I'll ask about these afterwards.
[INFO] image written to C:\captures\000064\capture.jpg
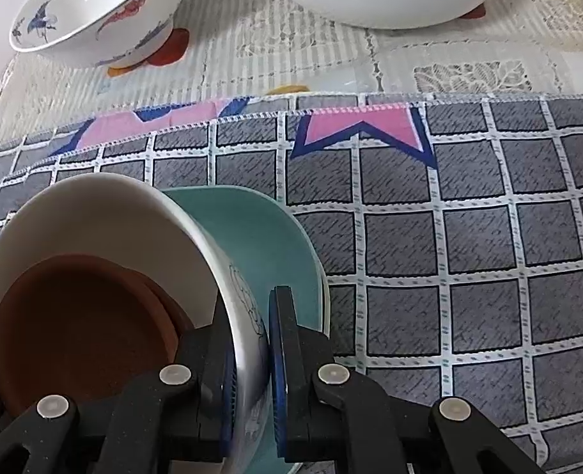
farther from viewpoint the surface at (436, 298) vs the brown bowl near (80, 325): surface at (436, 298)
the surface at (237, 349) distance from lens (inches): 3.6
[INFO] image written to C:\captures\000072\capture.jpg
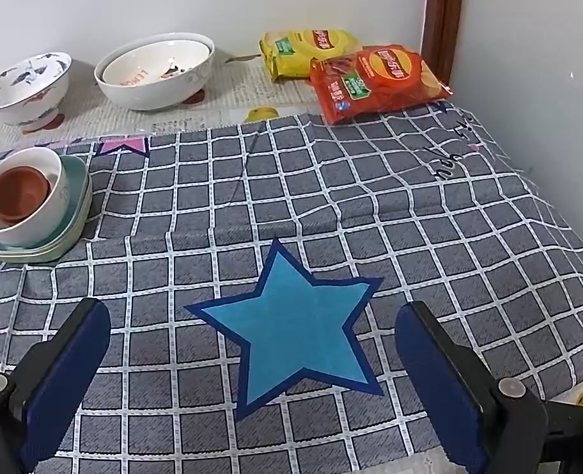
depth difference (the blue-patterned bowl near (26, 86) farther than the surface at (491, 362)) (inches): 10.5
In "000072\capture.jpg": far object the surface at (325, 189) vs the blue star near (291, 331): surface at (325, 189)
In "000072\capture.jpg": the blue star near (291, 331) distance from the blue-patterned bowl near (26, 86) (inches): 25.3
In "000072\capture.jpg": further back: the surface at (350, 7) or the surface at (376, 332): surface at (350, 7)
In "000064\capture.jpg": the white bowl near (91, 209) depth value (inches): 5.1
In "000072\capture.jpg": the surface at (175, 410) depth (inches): 11.3
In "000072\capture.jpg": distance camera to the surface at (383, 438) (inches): 10.7
